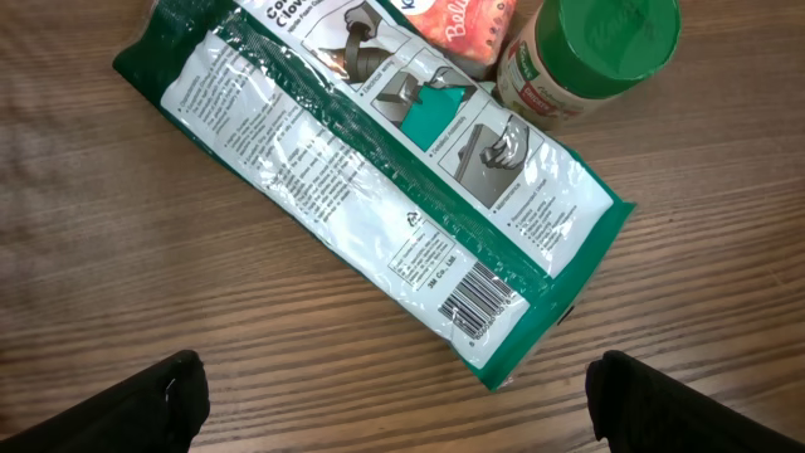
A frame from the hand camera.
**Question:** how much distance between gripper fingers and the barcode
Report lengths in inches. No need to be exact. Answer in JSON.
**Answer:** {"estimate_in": 6}

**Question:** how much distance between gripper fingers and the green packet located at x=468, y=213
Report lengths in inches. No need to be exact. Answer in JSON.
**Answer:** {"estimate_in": 6}

